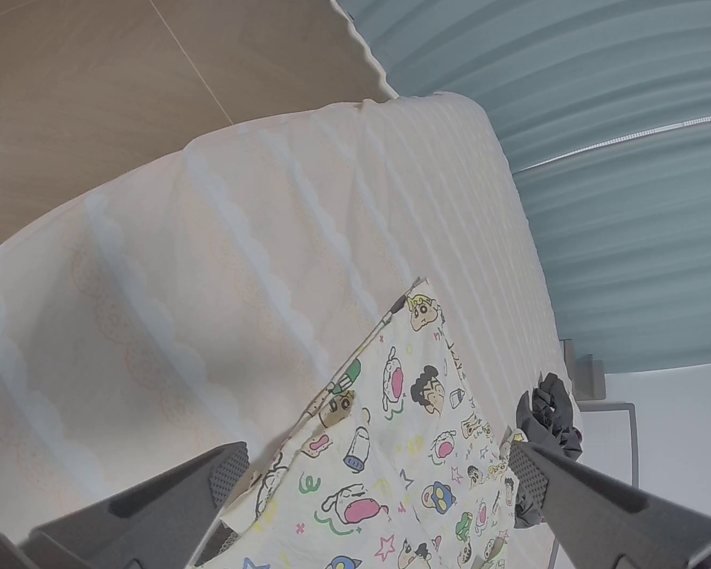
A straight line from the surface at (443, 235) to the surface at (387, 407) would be 271 millimeters long.
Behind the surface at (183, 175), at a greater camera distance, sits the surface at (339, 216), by 88 millimeters.
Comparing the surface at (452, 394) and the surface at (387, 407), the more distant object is the surface at (452, 394).
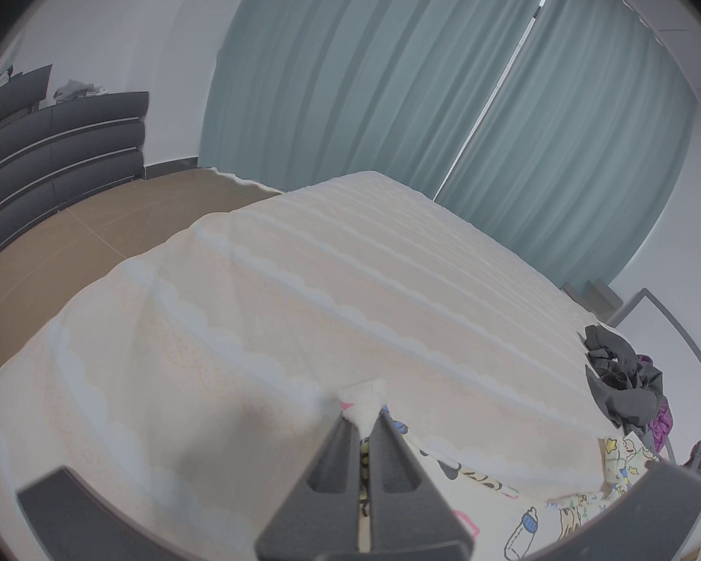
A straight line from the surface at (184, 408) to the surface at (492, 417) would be 207 millimeters long.
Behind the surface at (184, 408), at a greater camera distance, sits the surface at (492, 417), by 55 millimeters.
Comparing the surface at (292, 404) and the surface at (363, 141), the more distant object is the surface at (363, 141).
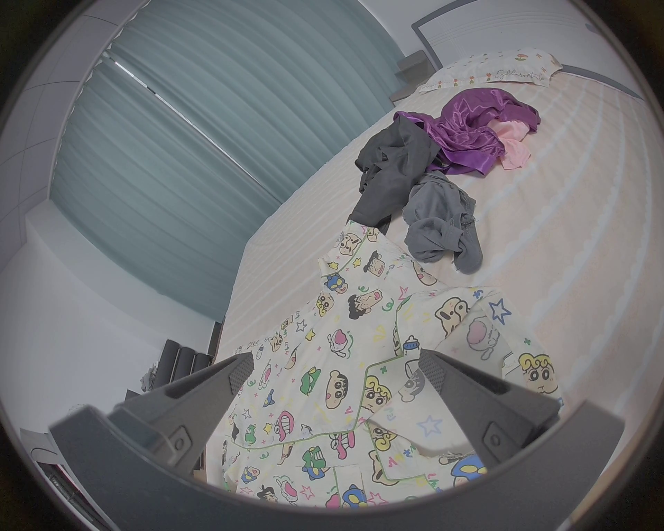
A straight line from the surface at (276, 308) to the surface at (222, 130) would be 1359 millimeters long.
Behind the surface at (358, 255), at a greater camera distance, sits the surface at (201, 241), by 1081 millimeters.
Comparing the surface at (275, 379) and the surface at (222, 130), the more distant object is the surface at (222, 130).
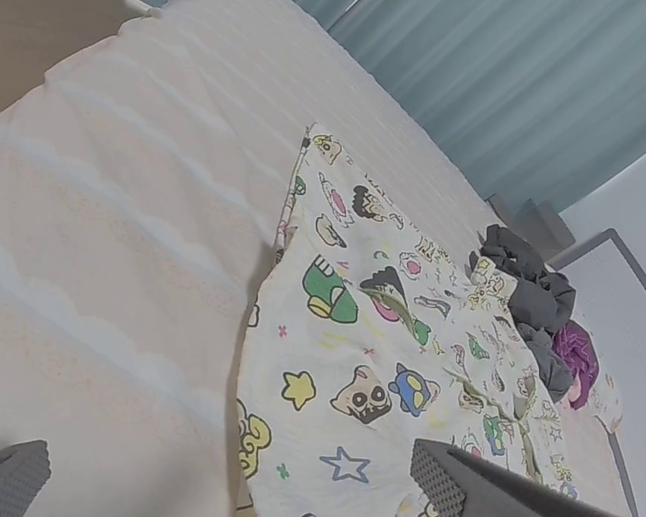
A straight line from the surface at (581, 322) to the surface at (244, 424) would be 1774 millimeters long.
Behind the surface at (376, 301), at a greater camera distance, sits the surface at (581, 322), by 1226 millimeters.
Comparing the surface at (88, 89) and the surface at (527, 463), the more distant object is the surface at (527, 463).
